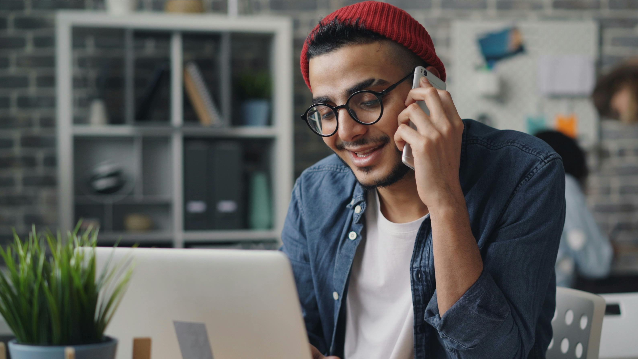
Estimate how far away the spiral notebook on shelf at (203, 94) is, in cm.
316.6
